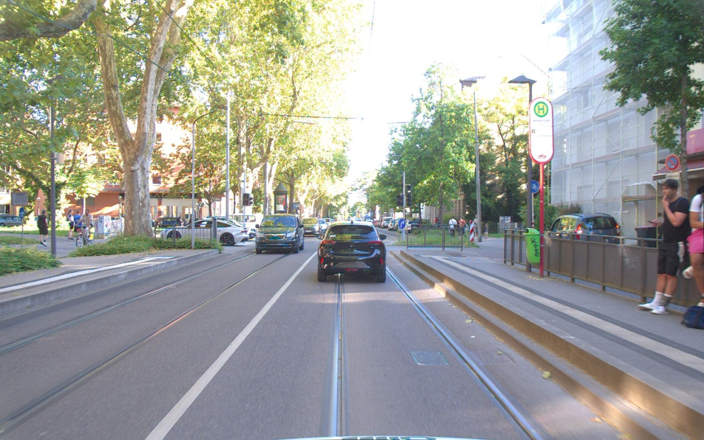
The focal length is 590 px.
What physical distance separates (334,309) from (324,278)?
12.7 ft

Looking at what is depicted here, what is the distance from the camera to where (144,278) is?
45.5 ft

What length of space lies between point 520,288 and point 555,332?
3998mm

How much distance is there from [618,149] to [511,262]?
1366cm

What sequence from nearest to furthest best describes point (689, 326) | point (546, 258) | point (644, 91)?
1. point (689, 326)
2. point (546, 258)
3. point (644, 91)

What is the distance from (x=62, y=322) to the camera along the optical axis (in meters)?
8.82

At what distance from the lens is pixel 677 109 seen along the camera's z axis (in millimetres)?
18383

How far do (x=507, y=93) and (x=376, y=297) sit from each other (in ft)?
162

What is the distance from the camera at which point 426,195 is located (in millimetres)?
51867

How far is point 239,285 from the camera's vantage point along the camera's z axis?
44.6 ft

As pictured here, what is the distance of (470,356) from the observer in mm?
6789

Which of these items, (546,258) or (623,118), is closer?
(546,258)

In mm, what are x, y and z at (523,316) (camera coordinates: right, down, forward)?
(2091, 1203, 7453)

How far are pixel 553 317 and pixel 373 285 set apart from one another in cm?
683

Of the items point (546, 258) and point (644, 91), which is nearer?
point (546, 258)

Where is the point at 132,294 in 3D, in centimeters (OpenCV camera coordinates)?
(-452, 150, 1189)

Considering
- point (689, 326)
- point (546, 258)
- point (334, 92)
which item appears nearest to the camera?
point (689, 326)

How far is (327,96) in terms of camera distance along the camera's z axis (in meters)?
47.7

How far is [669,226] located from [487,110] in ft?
176

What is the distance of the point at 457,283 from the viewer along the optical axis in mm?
11882

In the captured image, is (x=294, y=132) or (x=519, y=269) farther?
(x=294, y=132)

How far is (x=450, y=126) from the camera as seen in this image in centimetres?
4910

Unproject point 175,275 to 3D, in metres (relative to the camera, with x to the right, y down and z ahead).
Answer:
(-4.88, 1.51, 15.85)
